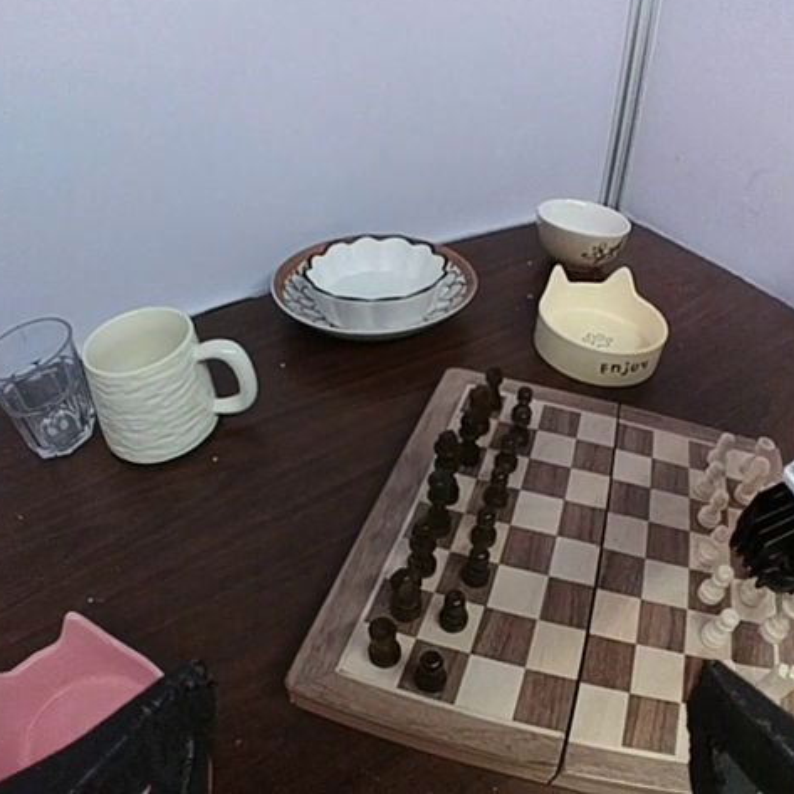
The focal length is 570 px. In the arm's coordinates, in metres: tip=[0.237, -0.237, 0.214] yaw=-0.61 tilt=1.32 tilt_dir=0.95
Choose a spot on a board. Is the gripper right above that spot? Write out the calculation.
Board: pixel (573, 663)
Going straight down, the gripper lands: below the image
Offset right in the image ≈ 0.072 m
Offset up in the image ≈ 0.091 m
Image right, in the arm's axes = (cos(yaw), sin(yaw)) = (cos(-0.61), sin(-0.61)) = (0.820, -0.573)
Image up, in the arm's axes = (-sin(yaw), cos(yaw)) = (0.573, 0.820)
Move = offset right · image right + offset up · image up = 0.072 · (0.820, -0.573) + 0.091 · (0.573, 0.820) = (0.111, 0.033) m
New position = tip + move = (0.237, -0.237) + (0.111, 0.033) = (0.348, -0.204) m
Length of the move = √(0.111² + 0.033²) = 0.116 m
Lined up (within 0.02 m)? 0.116 ≥ 0.02, so no
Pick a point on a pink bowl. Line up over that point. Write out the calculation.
Pink bowl: pixel (32, 709)
Going straight down, the gripper lands: below the image
Offset right in the image ≈ -0.223 m
Offset up in the image ≈ 0.028 m
Image right, in the arm's axes = (cos(yaw), sin(yaw)) = (cos(-0.61), sin(-0.61)) = (0.820, -0.573)
Image up, in the arm's axes = (-sin(yaw), cos(yaw)) = (0.573, 0.820)
Move = offset right · image right + offset up · image up = -0.223 · (0.820, -0.573) + 0.028 · (0.573, 0.820) = (-0.167, 0.151) m
New position = tip + move = (0.237, -0.237) + (-0.167, 0.151) = (0.070, -0.086) m
Length of the move = √((-0.167)² + 0.151²) = 0.225 m
Lined up before the move (within 0.02 m)? 0.225 ≥ 0.02, so no
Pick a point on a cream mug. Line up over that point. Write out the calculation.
Cream mug: pixel (158, 407)
Going straight down, the gripper lands: below the image
Offset right in the image ≈ -0.206 m
Offset up in the image ≈ 0.245 m
Image right, in the arm's axes = (cos(yaw), sin(yaw)) = (cos(-0.61), sin(-0.61)) = (0.820, -0.573)
Image up, in the arm's axes = (-sin(yaw), cos(yaw)) = (0.573, 0.820)
Move = offset right · image right + offset up · image up = -0.206 · (0.820, -0.573) + 0.245 · (0.573, 0.820) = (-0.029, 0.319) m
New position = tip + move = (0.237, -0.237) + (-0.029, 0.319) = (0.208, 0.082) m
Length of the move = √((-0.029)² + 0.319²) = 0.320 m
Lined up before the move (within 0.02 m)? 0.320 ≥ 0.02, so no
